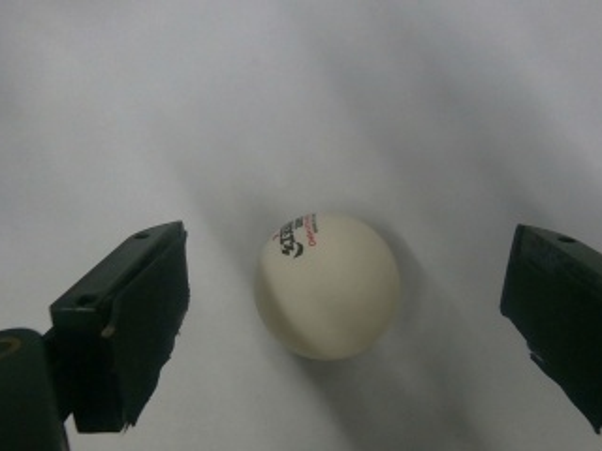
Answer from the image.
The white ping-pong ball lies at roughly 9.5 cm from the camera.
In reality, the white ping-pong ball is 3.7 cm wide.
